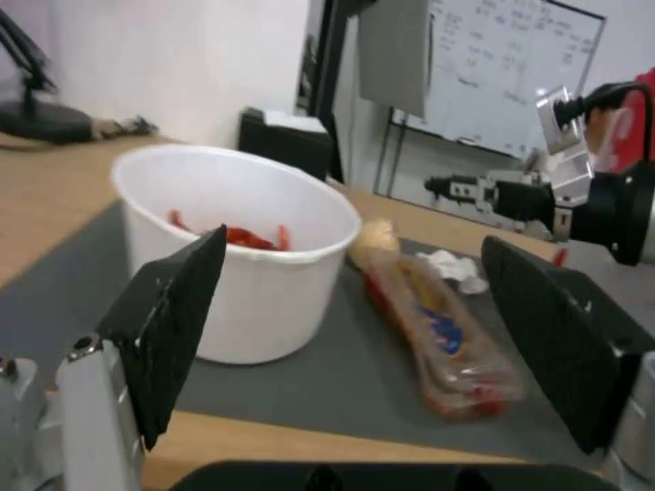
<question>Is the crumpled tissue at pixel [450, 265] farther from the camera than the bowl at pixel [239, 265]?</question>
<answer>Yes.</answer>
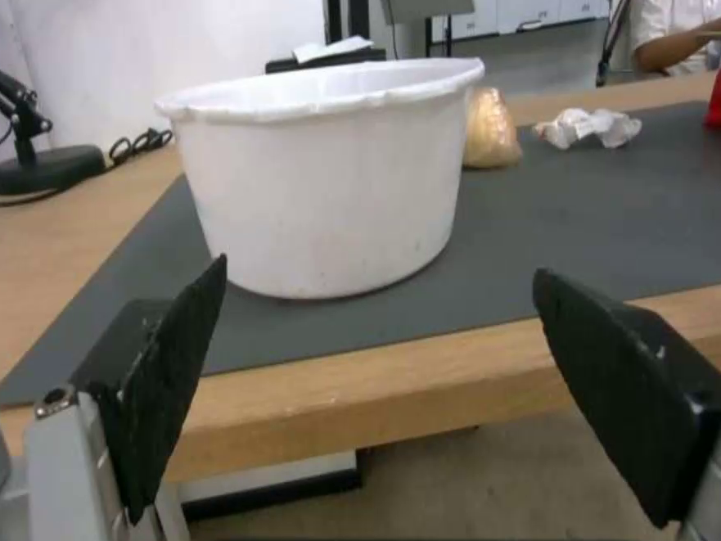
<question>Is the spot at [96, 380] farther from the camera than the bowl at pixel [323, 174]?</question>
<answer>No.</answer>
